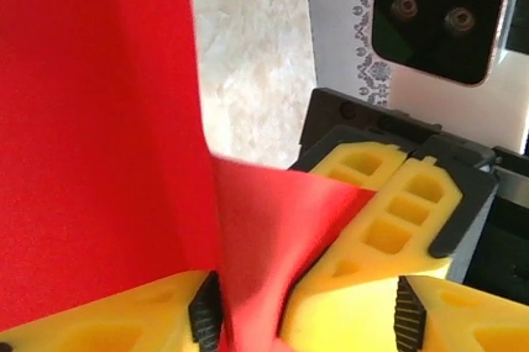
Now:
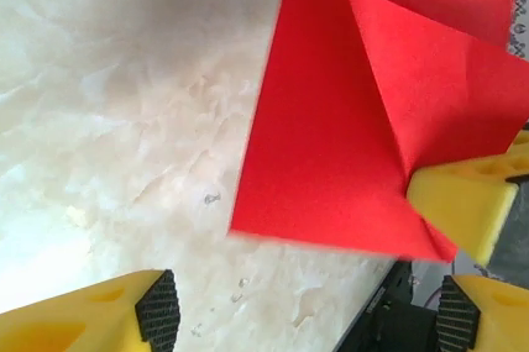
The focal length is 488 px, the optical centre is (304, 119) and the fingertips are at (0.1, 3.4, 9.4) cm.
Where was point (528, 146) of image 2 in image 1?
[384, 173]
